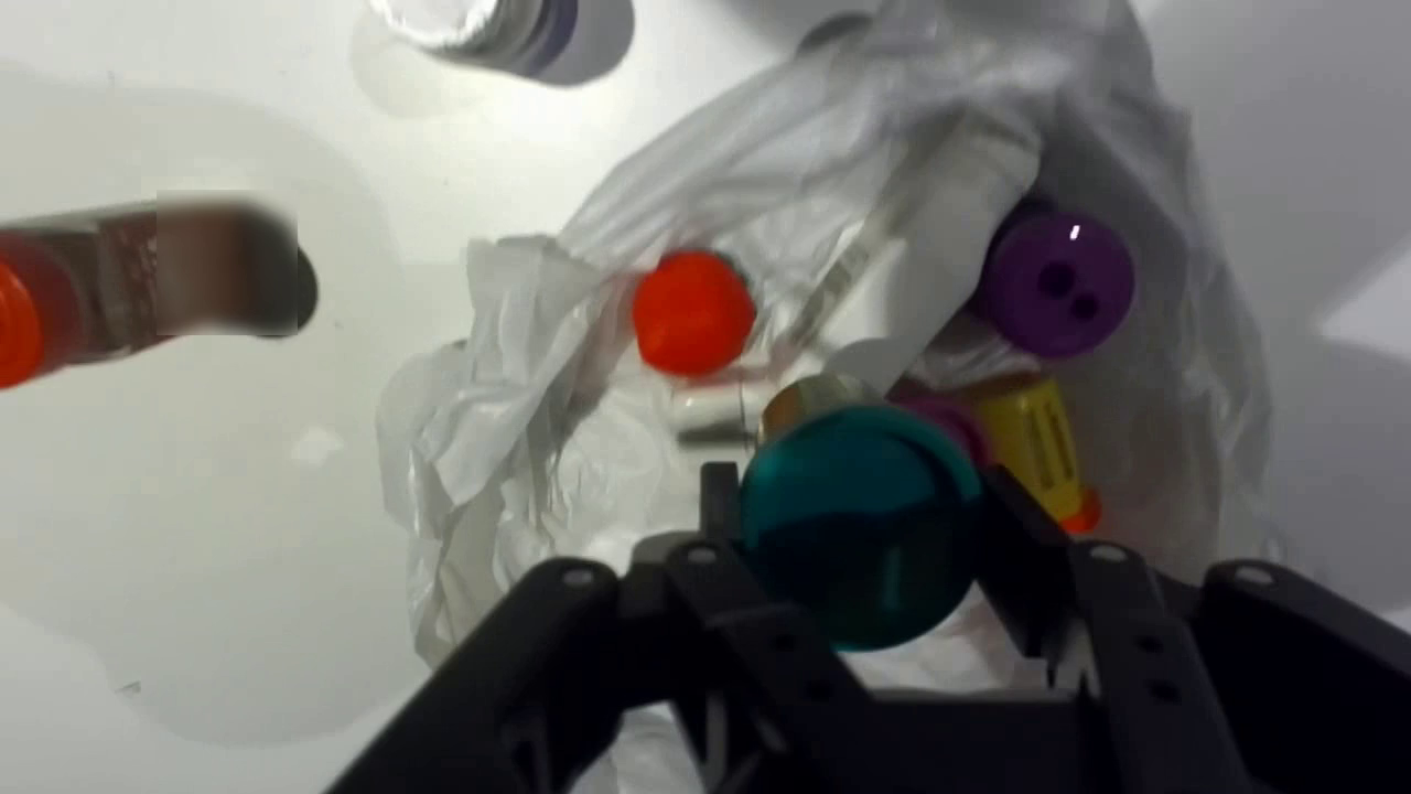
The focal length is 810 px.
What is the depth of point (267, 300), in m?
0.33
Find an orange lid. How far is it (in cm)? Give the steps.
Pixel: (41, 321)
Endpoints: (41, 247), (41, 373)
Span in the image = 373 - 247 = 126 px
Real span ~ 3.5 cm
Distance = focal length * real span / span in the image = 810 * 3.5 / 126 = 22.5 cm
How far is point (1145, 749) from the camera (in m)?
0.08
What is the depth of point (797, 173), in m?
0.26
